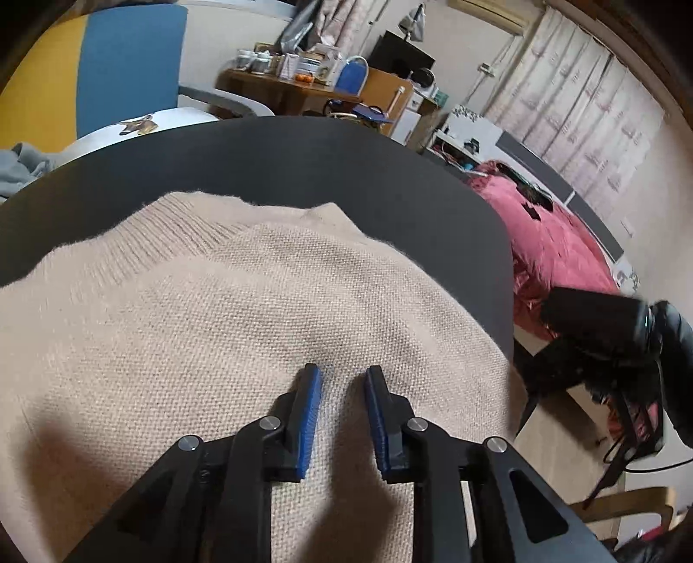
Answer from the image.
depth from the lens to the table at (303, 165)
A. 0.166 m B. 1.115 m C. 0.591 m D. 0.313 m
D.
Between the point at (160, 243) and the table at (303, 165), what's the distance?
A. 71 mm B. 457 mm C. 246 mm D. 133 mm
C.
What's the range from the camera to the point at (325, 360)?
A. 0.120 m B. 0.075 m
A.
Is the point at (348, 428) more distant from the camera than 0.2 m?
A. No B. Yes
A.
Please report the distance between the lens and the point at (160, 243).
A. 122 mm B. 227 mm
A.
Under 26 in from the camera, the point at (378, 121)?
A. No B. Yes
A.
